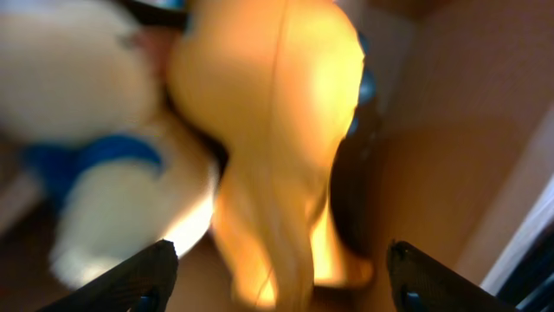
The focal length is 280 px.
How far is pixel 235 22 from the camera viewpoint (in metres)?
0.096

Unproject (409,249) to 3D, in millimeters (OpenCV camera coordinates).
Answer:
(38, 27, 81)

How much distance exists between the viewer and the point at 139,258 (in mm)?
79

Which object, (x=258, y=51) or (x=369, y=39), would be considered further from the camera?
(x=369, y=39)

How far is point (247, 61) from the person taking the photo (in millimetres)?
100

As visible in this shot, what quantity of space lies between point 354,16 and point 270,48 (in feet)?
0.244

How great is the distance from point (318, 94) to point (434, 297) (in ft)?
0.226

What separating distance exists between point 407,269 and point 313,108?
0.059 meters

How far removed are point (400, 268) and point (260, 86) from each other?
0.075 meters

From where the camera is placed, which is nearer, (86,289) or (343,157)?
(86,289)

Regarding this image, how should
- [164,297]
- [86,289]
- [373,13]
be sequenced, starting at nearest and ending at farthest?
[86,289], [164,297], [373,13]

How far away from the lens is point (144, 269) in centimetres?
7.9

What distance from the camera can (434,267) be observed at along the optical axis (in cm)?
6.9

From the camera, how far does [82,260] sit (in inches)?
3.97

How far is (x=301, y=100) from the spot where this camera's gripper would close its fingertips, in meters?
0.055

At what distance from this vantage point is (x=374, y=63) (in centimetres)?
15.6

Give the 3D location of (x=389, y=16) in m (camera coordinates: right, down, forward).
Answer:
(0.059, -0.074, 0.148)

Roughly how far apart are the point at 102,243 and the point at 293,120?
0.269 feet

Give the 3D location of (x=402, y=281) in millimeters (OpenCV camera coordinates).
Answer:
(36, 37, 82)

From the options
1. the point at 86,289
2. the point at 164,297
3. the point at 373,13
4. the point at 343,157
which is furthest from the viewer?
the point at 343,157

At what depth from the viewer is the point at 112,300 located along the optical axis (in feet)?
0.214

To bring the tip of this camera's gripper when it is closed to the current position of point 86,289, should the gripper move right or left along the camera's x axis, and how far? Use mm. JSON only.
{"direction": "left", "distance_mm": 42}

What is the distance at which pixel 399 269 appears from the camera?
84 millimetres

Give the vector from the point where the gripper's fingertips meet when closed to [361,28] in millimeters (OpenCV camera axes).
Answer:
(44, -102, 53)

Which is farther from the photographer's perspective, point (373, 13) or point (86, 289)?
point (373, 13)

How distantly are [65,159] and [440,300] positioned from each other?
0.128 metres

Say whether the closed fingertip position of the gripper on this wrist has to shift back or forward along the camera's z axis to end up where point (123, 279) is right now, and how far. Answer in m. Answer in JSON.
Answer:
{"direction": "back", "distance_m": 0.026}
